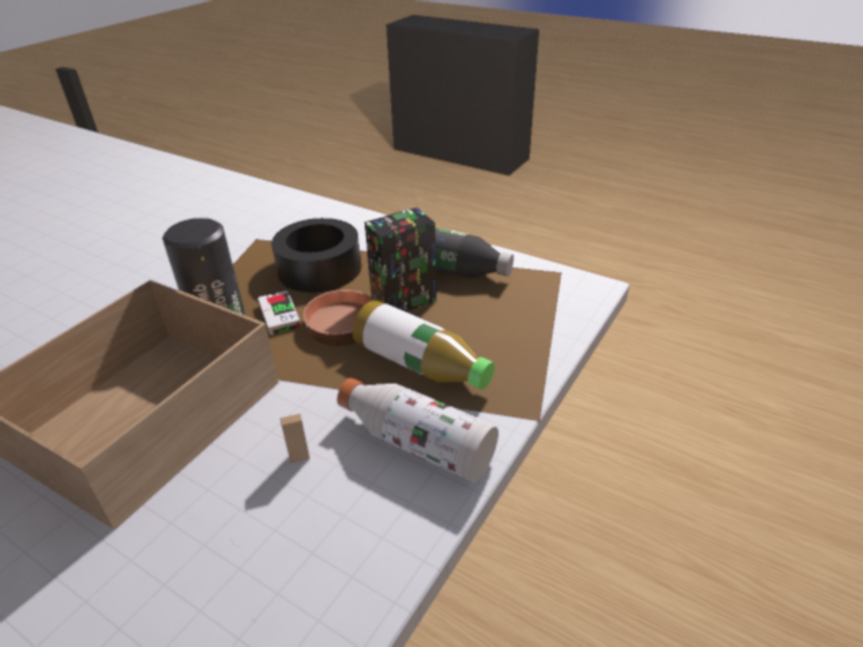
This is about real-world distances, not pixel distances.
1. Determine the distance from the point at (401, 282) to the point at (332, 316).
Around 94 mm.
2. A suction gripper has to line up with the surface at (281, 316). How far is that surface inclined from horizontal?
Around 1°.
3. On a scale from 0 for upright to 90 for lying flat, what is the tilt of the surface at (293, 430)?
Around 1°.
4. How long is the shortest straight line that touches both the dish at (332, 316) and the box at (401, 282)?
Around 7 mm.
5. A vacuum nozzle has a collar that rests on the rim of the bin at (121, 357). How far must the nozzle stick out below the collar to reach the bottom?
Around 77 mm.
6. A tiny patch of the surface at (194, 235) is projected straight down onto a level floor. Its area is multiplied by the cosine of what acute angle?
Around 1°.
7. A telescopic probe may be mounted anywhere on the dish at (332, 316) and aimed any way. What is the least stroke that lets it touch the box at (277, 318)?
Around 7 mm.
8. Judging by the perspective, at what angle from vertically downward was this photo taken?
Around 53°.
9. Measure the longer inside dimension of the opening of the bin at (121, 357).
Around 202 mm.
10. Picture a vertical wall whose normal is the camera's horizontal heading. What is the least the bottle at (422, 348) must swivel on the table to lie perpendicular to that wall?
Around 53°.
